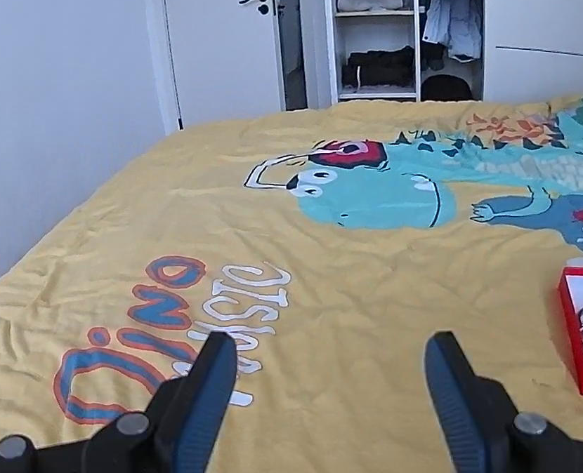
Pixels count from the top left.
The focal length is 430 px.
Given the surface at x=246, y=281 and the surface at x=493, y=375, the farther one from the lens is the surface at x=246, y=281.
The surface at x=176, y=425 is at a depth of 8.5 cm.
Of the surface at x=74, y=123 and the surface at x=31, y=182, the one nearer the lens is the surface at x=31, y=182.
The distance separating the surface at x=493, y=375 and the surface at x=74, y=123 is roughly 197.1 cm.
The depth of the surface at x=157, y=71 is 245.2 cm.
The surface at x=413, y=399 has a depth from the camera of 43.3 cm.
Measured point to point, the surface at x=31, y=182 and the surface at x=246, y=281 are 137.9 cm apart.
